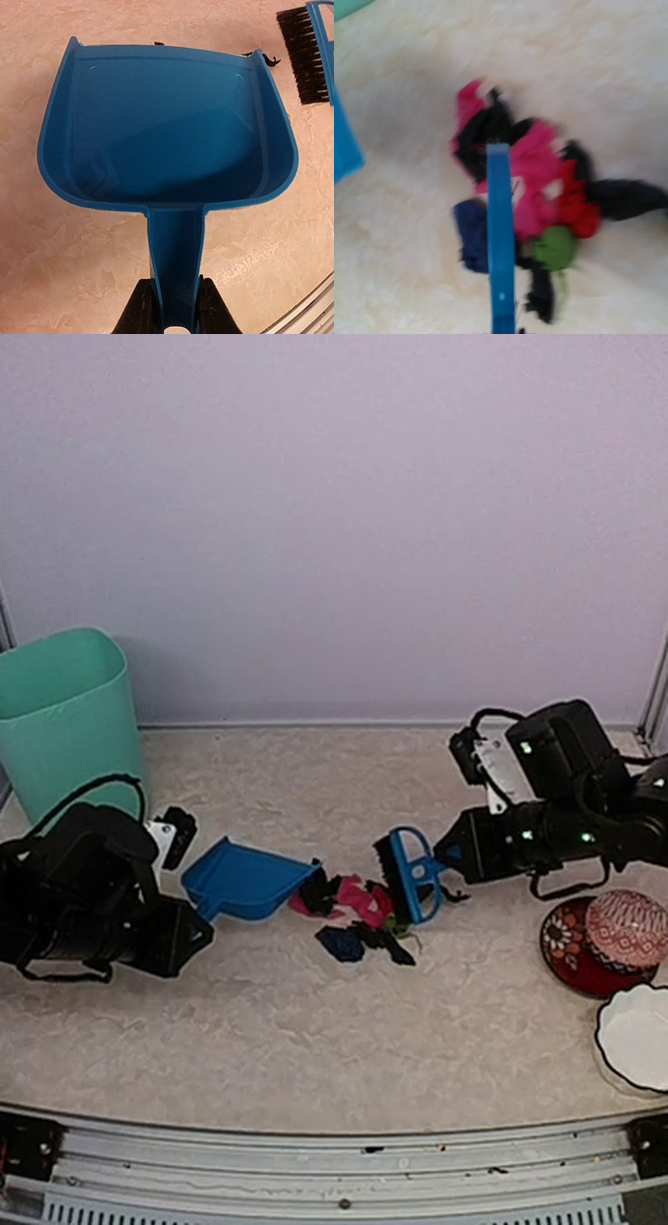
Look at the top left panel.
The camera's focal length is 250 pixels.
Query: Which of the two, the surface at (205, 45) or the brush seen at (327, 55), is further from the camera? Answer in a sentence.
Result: When the surface at (205, 45) and the brush seen at (327, 55) are compared by camera distance, the farther is the surface at (205, 45).
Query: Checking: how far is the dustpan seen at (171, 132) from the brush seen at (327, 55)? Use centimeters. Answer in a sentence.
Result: The distance of the dustpan seen at (171, 132) from the brush seen at (327, 55) is about 17.6 cm.
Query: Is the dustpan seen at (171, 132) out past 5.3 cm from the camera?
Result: yes
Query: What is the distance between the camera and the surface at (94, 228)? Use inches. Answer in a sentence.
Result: From where the picture was taken, the surface at (94, 228) is about 8.9 in away.
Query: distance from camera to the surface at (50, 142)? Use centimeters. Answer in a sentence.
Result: The distance between the lens and the surface at (50, 142) is 9.8 cm.
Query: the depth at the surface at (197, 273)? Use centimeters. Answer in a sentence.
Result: The surface at (197, 273) lies at roughly 7.9 cm from the camera.
